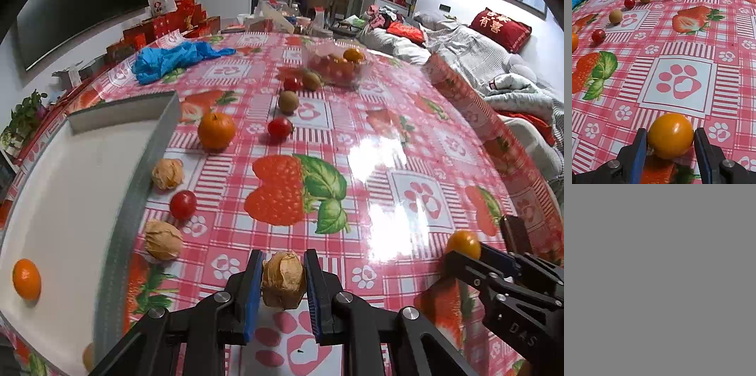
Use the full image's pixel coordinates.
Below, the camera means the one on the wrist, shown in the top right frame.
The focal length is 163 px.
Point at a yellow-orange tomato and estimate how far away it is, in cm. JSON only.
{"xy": [670, 135], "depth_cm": 10.8}
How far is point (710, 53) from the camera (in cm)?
19.0
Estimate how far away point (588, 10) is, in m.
0.34
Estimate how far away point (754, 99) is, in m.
0.15
